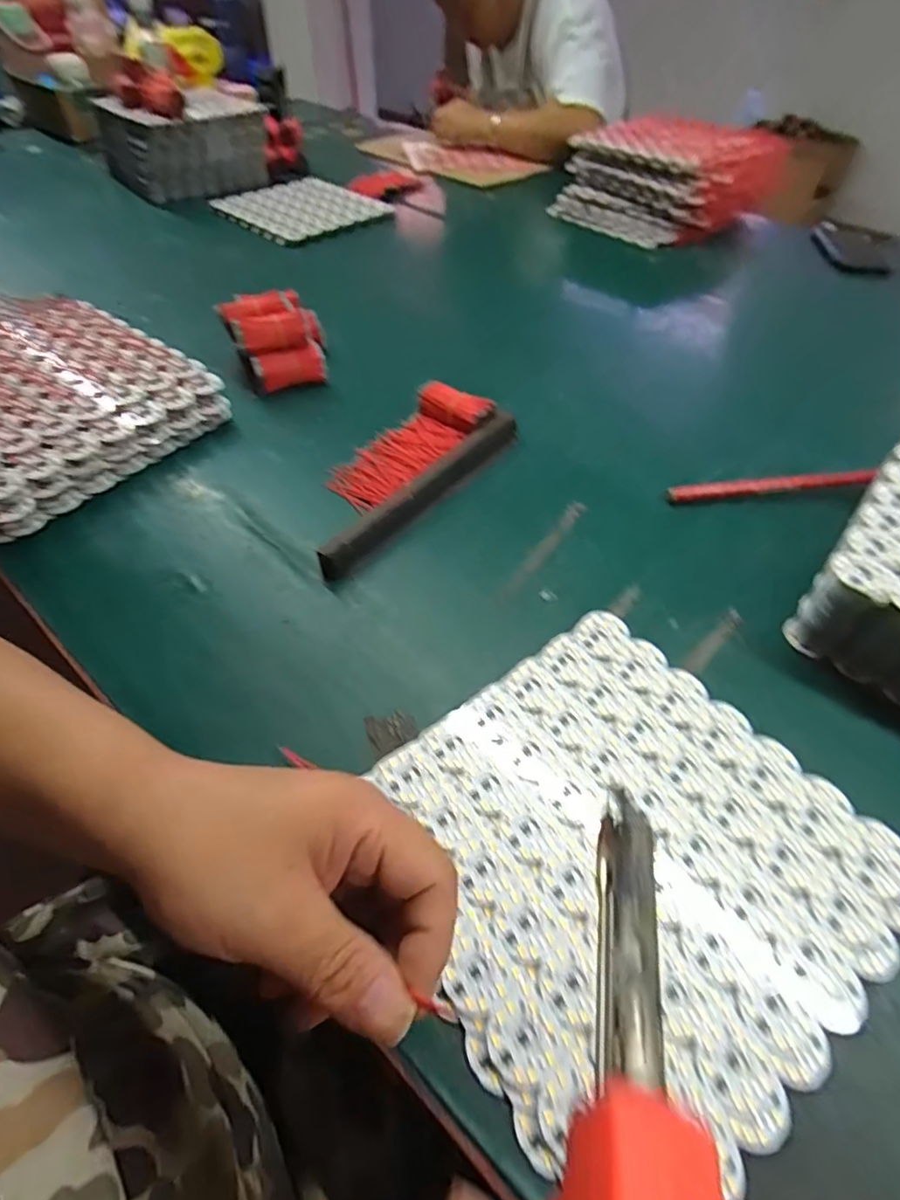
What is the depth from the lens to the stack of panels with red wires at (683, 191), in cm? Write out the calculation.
Edges: (567, 162), (775, 190)
Real span across the line of sight ≈ 33.6 cm
Span in the image = √((775 - 567)² + (190 - 162)²) = 210 px
Focal length ≈ 580 px
Distance = focal length × real span / span in the image = 580 × 33.6 / 210 = 92.8 cm
